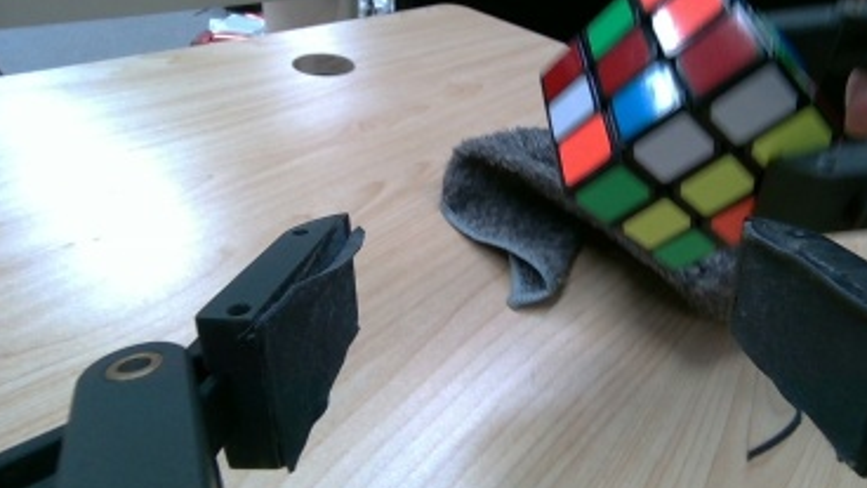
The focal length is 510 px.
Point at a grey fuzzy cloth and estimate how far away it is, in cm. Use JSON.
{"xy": [507, 208], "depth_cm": 27.1}
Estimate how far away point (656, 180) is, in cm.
12.9
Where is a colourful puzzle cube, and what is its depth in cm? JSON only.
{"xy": [682, 104], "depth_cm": 11.7}
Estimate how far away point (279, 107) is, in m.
0.348
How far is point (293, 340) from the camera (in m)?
0.068
